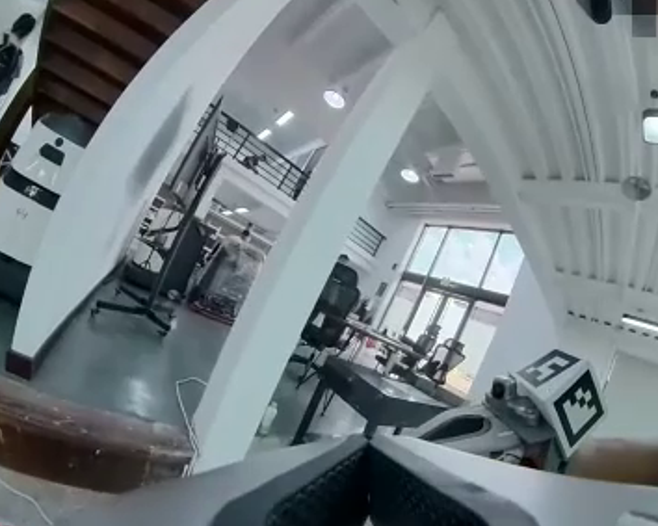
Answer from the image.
depth order the point at (x=372, y=378) vs the point at (x=315, y=199) - farther: the point at (x=372, y=378)
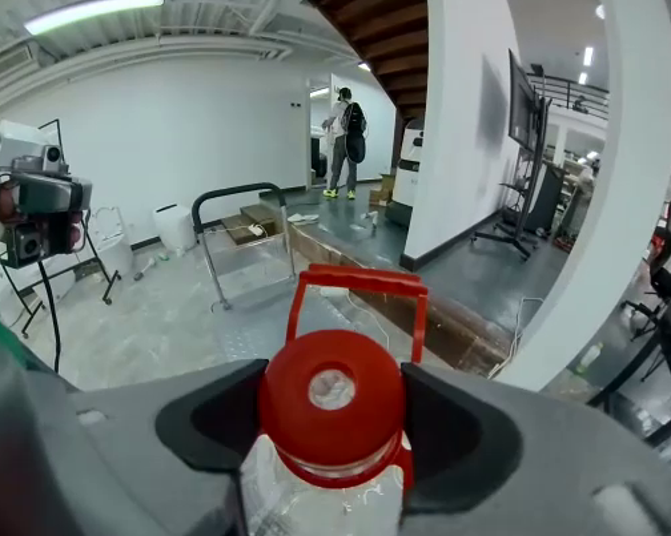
depth order the point at (x=273, y=221) vs the point at (x=474, y=309) - farther: the point at (x=273, y=221)
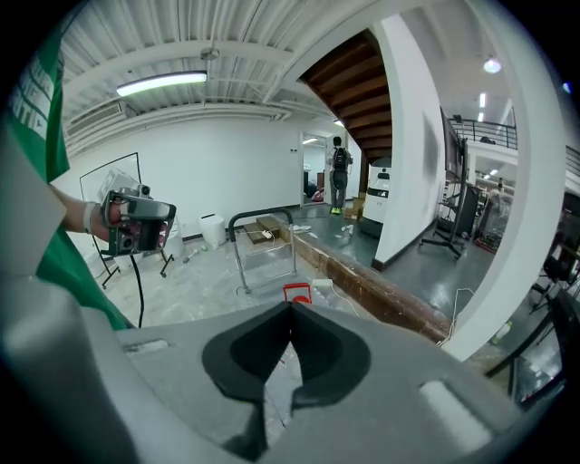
depth order the point at (x=205, y=276) vs the point at (x=277, y=217) - farther: the point at (x=277, y=217)
